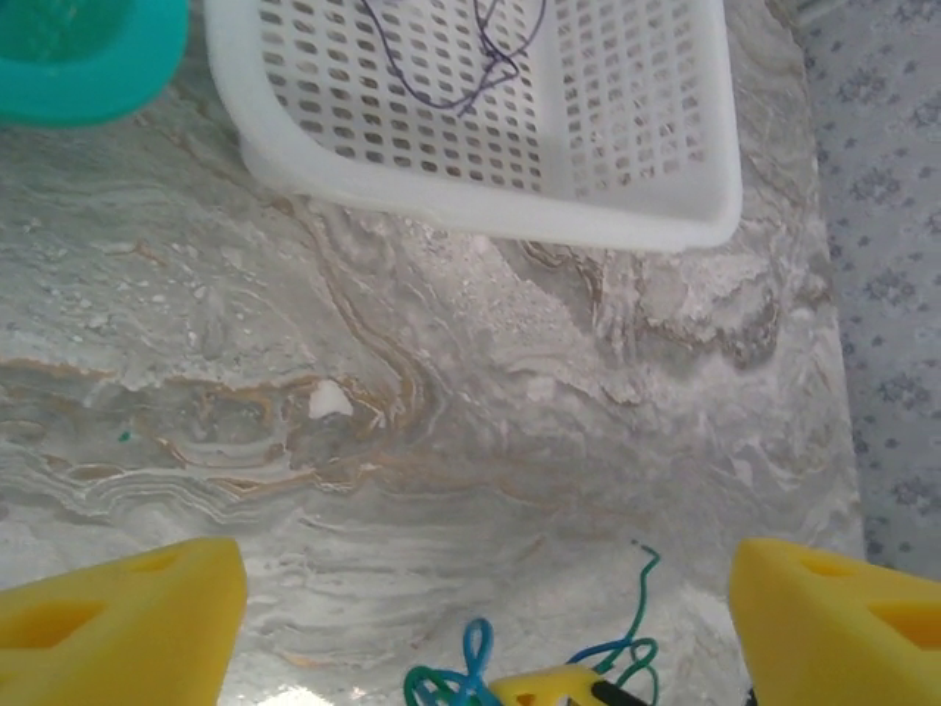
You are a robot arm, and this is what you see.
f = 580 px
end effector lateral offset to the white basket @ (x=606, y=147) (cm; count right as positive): 7.2
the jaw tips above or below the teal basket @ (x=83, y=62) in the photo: below
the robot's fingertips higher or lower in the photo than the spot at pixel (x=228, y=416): lower
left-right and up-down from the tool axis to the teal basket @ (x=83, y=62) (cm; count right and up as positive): [-9.1, 7.5]
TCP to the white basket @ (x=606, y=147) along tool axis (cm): 29.2
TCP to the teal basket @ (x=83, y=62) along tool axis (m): 0.074
